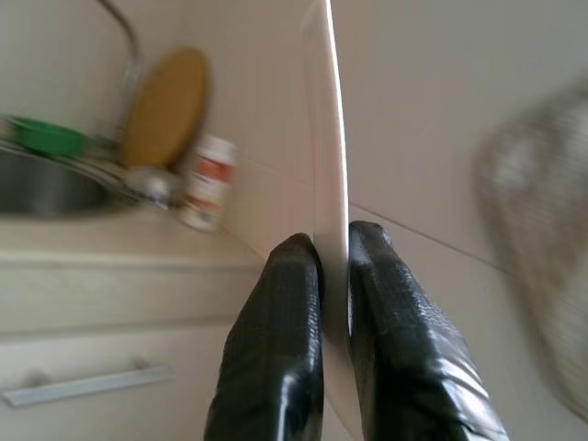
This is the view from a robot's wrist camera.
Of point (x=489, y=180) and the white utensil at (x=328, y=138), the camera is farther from point (x=489, y=180).
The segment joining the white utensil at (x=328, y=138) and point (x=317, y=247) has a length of 24 mm.
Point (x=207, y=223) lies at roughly 509 mm from the camera.
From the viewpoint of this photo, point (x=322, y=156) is 83 mm away.
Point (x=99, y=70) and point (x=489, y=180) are 833 mm apart.
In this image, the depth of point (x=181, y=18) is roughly 836 mm.
